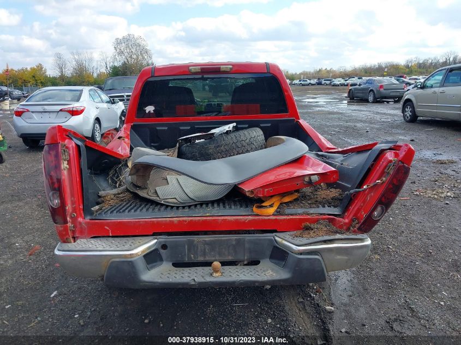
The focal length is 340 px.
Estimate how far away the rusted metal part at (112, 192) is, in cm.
273.7
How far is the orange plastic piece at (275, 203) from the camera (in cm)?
236.3
